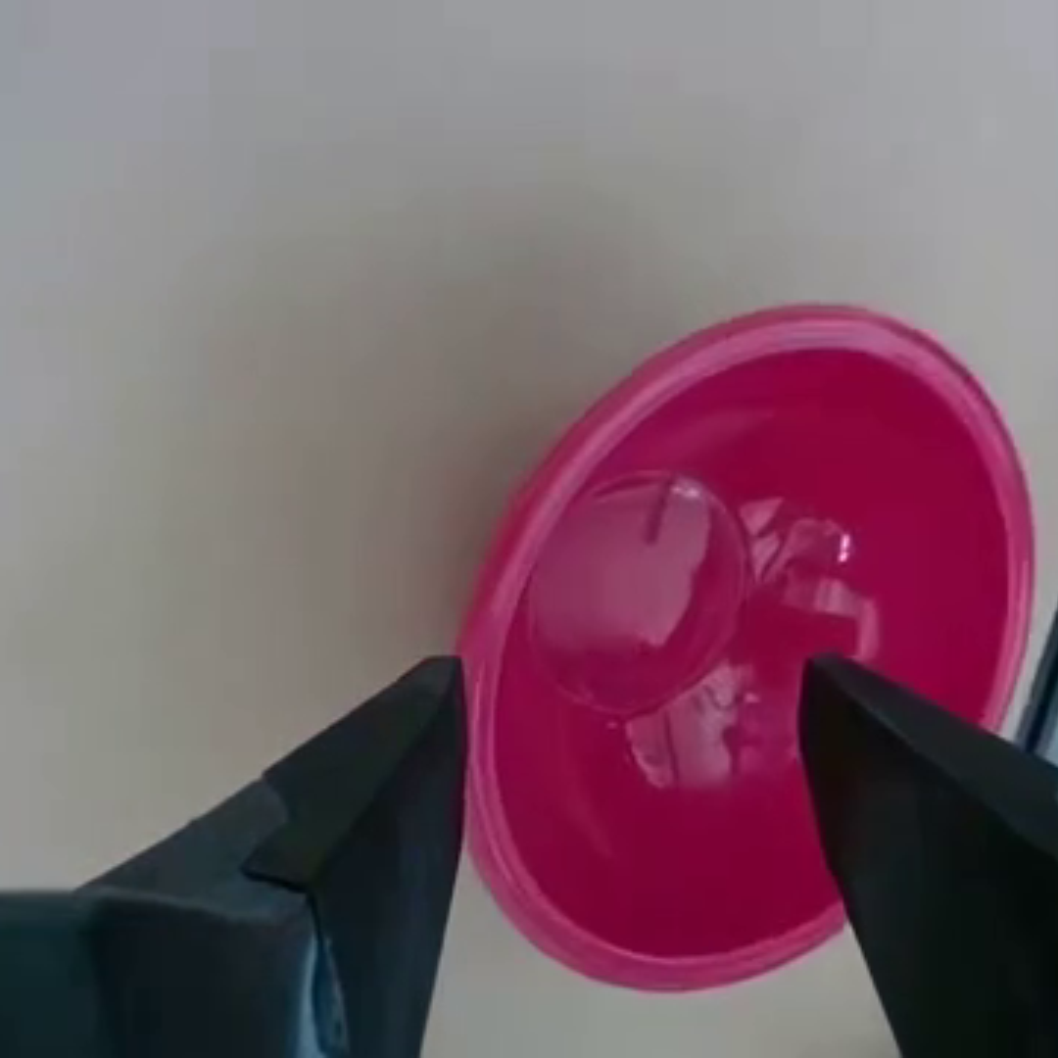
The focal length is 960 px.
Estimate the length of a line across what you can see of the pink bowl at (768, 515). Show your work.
Physical size ≈ 10.3 cm
Edge pixels: (515, 921), (948, 360)
Apparent size = √((948 - 515)² + (921 - 360)²) = 709 px
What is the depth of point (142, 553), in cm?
15.5
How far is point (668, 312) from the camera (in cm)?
19.4
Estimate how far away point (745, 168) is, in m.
0.195
